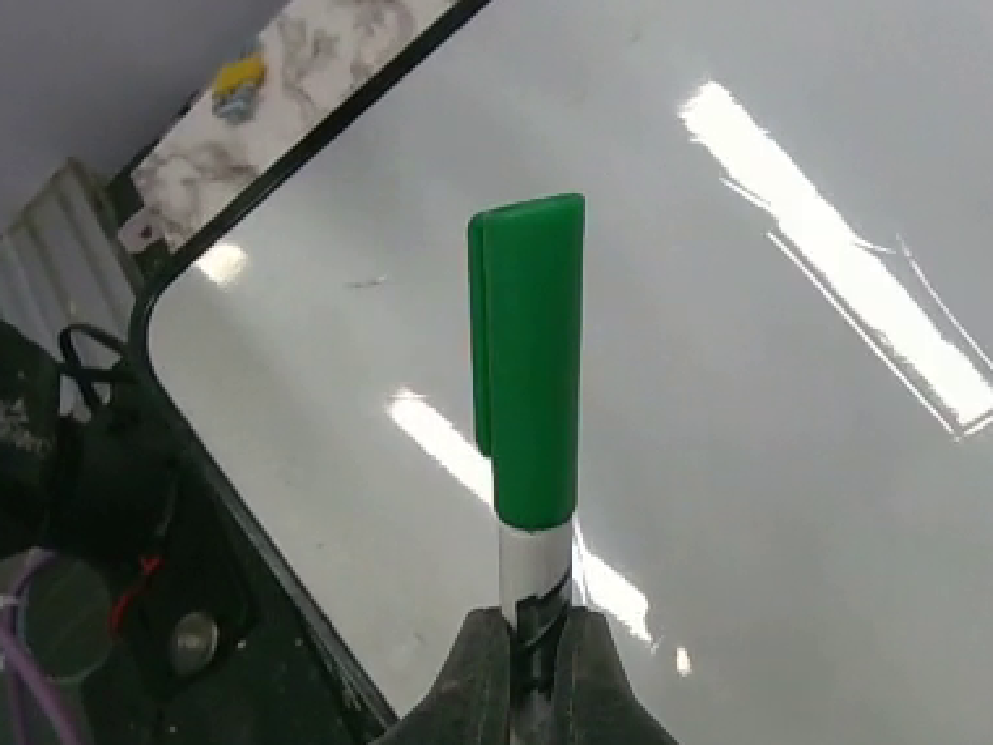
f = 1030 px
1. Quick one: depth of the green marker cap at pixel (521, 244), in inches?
5 in
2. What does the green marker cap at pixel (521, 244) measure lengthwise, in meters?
0.04 m
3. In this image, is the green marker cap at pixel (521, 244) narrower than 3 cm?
yes
